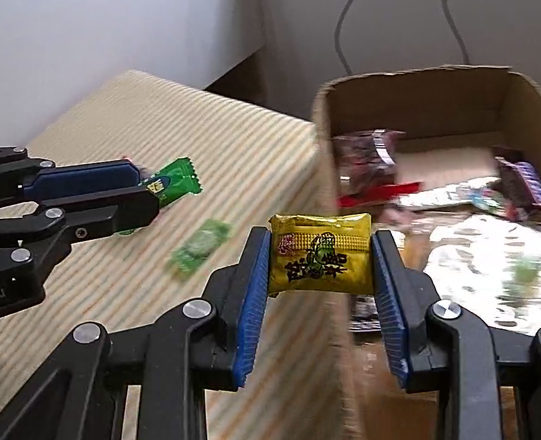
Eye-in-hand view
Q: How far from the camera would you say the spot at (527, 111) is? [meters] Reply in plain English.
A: Relative to the camera, the spot at (527, 111) sits at a depth of 0.225 meters.
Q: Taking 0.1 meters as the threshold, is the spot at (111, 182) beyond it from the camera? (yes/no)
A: Yes.
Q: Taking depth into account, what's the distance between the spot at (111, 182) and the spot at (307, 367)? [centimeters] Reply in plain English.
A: In the real scene, the spot at (111, 182) and the spot at (307, 367) are separated by 14.3 centimeters, point to point.
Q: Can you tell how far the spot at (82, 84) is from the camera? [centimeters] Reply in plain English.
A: The estimated depth of the spot at (82, 84) from the camera is 44.8 centimeters.
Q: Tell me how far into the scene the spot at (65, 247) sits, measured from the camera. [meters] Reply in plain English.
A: The spot at (65, 247) appears at a camera distance of 0.116 meters.
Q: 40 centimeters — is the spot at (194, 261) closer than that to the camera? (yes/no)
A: Yes.
